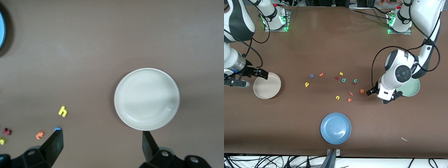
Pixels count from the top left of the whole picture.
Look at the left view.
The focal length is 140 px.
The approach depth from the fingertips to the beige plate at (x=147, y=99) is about 26.8 cm.
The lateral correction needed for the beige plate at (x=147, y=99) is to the right.
